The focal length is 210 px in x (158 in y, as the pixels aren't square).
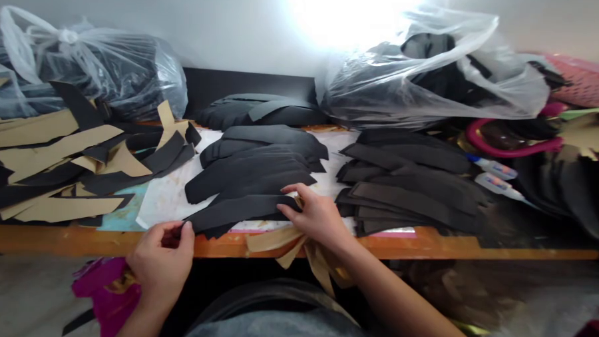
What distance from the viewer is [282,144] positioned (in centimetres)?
42.9

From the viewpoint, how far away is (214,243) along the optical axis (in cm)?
33.6

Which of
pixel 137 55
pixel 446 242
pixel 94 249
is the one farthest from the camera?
pixel 446 242

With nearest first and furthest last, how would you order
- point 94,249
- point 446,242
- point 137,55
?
point 94,249
point 137,55
point 446,242

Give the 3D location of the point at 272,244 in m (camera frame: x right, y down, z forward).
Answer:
(-0.045, 0.160, 0.346)

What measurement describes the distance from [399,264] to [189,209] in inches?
46.92

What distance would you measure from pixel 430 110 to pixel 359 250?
311mm

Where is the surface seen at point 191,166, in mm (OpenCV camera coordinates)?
(-214, -4, 387)

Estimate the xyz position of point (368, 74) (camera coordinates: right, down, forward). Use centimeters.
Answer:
(11.2, -20.9, 35.2)

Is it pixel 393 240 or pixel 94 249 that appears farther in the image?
pixel 393 240

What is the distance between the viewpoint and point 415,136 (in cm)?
51.3

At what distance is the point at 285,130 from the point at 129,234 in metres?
0.372

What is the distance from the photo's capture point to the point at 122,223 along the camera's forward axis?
31.6 centimetres

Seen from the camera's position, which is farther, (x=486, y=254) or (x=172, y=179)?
(x=486, y=254)

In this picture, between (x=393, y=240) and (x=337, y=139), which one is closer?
(x=393, y=240)

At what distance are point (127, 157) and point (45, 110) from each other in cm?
19.6

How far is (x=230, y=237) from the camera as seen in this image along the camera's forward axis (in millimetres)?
344

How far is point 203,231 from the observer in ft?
1.094

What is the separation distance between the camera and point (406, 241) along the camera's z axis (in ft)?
1.377

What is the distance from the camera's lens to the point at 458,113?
0.370 m

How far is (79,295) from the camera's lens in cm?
70.0

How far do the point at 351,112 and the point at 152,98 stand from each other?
1.314 ft

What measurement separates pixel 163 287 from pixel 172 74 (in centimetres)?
47.6
